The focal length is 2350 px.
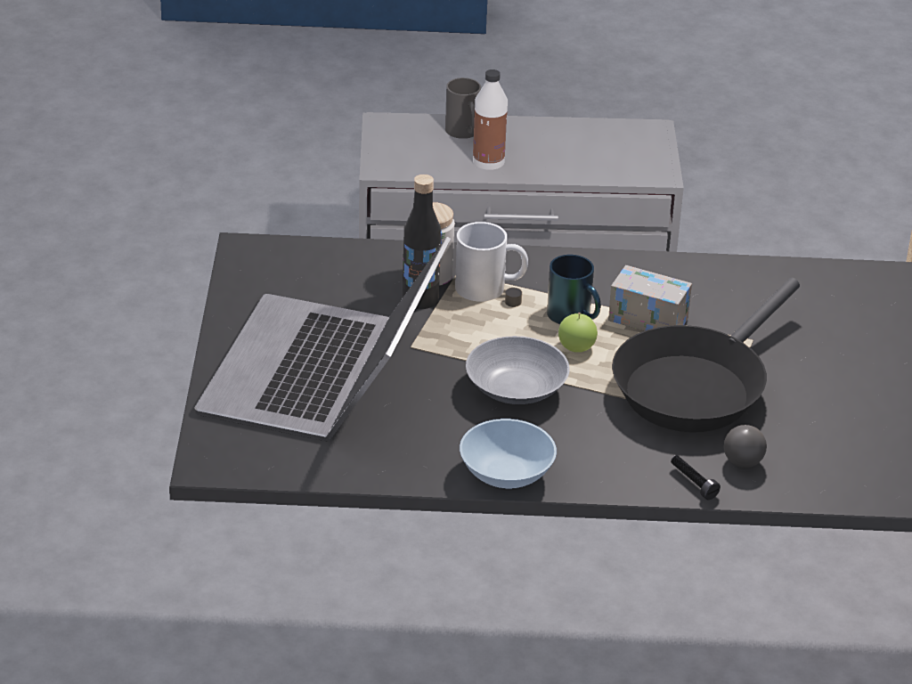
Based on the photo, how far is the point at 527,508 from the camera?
3.459m

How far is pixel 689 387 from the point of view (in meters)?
3.676

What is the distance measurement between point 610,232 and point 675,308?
45.67 inches

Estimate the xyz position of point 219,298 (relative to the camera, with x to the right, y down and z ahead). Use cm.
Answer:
(-38.5, -7.0, 383.9)

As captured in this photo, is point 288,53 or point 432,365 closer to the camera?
point 432,365

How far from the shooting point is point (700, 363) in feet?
12.228

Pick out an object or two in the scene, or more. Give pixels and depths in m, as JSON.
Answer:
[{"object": "bottle", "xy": [421, 241], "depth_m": 3.754}, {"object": "ball", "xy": [745, 446], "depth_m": 3.491}]

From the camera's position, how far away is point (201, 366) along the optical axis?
12.110 ft

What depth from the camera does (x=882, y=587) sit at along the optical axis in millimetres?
4580

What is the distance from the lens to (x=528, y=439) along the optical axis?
3.531 meters

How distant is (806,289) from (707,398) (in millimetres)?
365

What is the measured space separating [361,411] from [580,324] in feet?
1.248

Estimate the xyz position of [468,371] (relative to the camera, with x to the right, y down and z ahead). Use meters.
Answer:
(0.019, 0.046, 3.630)

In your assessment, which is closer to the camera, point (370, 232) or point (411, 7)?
point (370, 232)

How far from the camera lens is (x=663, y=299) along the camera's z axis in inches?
147.63

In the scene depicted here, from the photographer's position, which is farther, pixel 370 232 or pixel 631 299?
pixel 370 232

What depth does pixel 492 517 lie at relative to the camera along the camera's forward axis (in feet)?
15.459

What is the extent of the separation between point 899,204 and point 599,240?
43.61 inches
